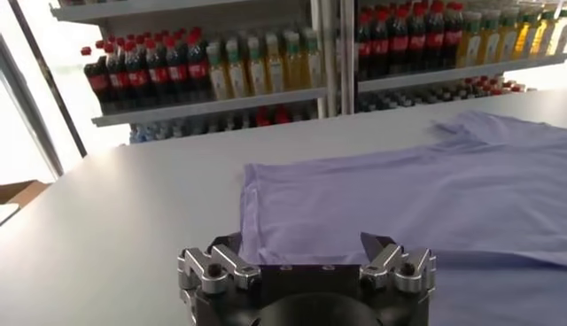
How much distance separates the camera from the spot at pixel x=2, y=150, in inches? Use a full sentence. In this image, the depth of the spot at pixel x=2, y=150 is roughly 70.0 inches.
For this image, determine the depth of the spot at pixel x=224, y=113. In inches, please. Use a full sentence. The depth of the spot at pixel x=224, y=113 is 53.7 inches.
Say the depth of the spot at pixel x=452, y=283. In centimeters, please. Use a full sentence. Along the camera's viewing axis, the spot at pixel x=452, y=283 is 24.0 centimeters out.
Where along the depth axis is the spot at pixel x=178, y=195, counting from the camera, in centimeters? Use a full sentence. Looking through the camera, the spot at pixel x=178, y=195 is about 41.6 centimeters away.
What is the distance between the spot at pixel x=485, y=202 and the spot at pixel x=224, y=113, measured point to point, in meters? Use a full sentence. Measured point to point, the spot at pixel x=485, y=202 and the spot at pixel x=224, y=113 are 1.184 meters apart.
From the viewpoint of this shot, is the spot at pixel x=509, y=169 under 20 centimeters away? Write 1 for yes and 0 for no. 0
